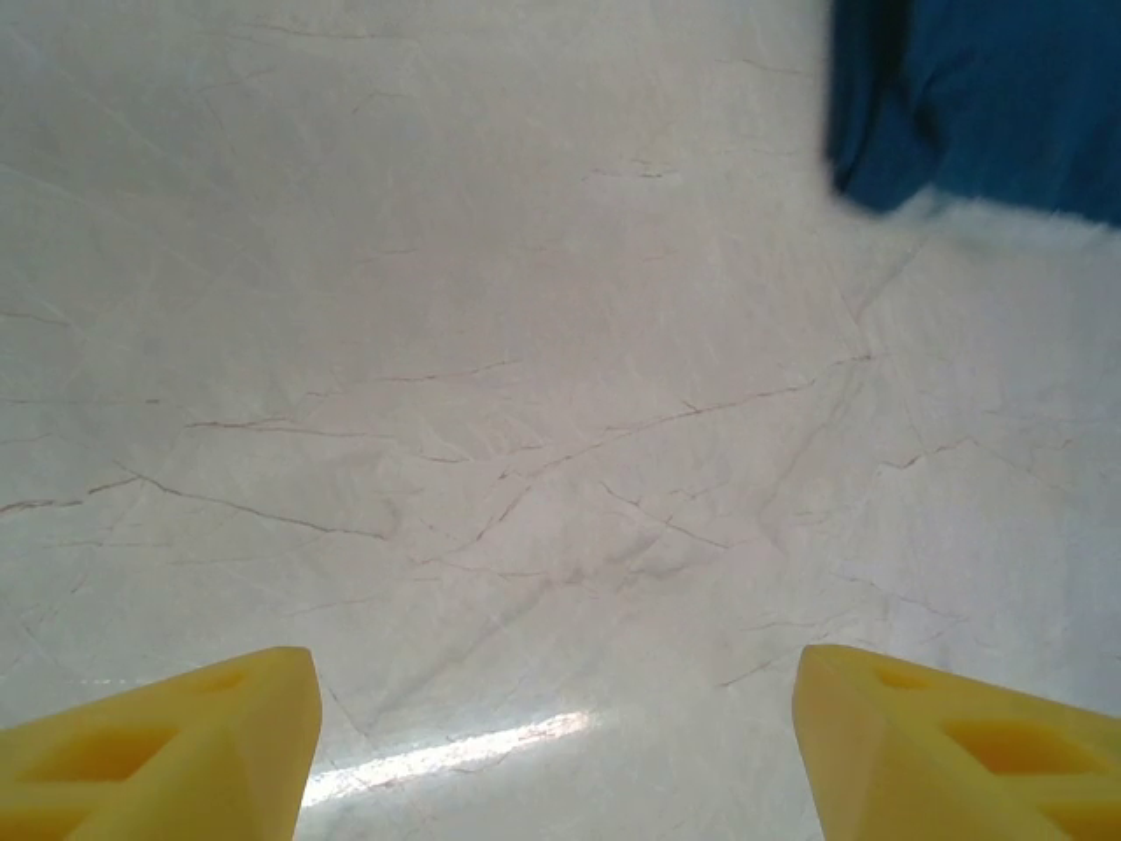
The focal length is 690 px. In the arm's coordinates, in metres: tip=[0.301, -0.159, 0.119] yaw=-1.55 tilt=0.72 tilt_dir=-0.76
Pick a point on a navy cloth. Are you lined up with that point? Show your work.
Navy cloth: pixel (964, 97)
Where the gripper would land if it went straight down: (352, 569)
Gap right in the picture ~ 0.219 m
Gap up in the picture ~ 0.162 m
Picture right, in the arm's axes = (cos(yaw), sin(yaw)) = (cos(-1.55), sin(-1.55)) = (0.021, -1.000)
Picture up, in the arm's axes = (-sin(yaw), cos(yaw)) = (1.000, 0.021)
Move = gap right * picture right + gap up * picture up = 0.219 * (0.021, -1.000) + 0.162 * (1.000, 0.021) = (0.167, -0.216) m
New position = tip + move = (0.301, -0.159) + (0.167, -0.216) = (0.468, -0.375) m
Length of the move = sqrt(0.167**2 + (-0.216)**2) = 0.273 m
Lined up (within 0.02 m)? 0.273 >= 0.02, so no
